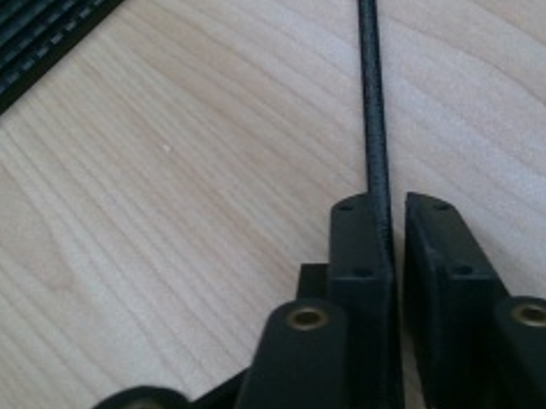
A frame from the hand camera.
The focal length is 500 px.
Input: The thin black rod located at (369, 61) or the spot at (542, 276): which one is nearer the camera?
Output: the spot at (542, 276)
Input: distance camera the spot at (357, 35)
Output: 0.126 m
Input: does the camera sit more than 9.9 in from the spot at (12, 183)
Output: no
